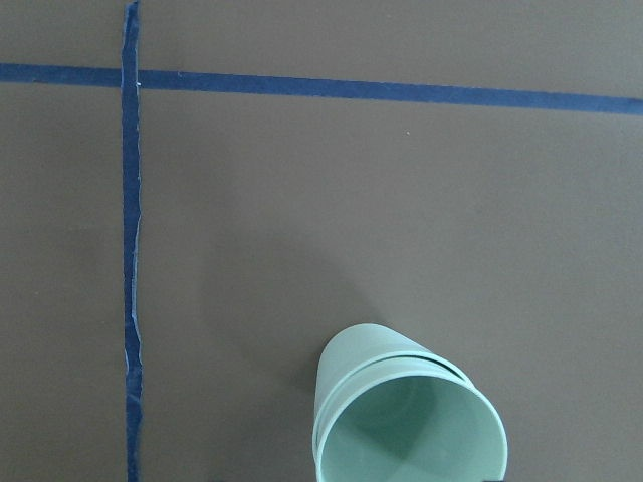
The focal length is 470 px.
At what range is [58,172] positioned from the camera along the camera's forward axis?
0.828 ft

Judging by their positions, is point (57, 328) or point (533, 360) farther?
point (533, 360)

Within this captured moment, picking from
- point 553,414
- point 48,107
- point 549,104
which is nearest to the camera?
point 48,107

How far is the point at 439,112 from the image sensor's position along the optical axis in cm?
26.9

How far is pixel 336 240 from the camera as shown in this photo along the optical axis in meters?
0.271

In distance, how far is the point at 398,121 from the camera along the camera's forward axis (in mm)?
267

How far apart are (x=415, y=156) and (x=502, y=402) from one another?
6.40 inches

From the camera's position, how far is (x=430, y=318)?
0.281 meters

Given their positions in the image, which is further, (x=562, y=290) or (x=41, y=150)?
(x=562, y=290)

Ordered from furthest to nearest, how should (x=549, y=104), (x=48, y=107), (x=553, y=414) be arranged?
(x=553, y=414), (x=549, y=104), (x=48, y=107)

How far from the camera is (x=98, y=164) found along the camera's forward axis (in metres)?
0.254

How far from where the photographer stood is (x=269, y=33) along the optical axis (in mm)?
255

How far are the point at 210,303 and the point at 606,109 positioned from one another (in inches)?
10.27

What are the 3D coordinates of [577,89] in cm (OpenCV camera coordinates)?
(15.1, -9.1, 27.5)

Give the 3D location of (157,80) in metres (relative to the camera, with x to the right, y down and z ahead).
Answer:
(-0.089, -0.088, 0.252)

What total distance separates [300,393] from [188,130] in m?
0.165

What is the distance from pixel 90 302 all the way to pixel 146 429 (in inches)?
3.18

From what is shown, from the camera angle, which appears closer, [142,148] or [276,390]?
[142,148]

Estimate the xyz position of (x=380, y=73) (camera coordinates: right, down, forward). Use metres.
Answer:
(0.033, -0.096, 0.263)

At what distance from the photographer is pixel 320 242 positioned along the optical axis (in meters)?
0.270

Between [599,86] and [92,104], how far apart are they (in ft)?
0.950

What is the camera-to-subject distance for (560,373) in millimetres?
293

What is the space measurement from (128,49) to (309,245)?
0.144 metres
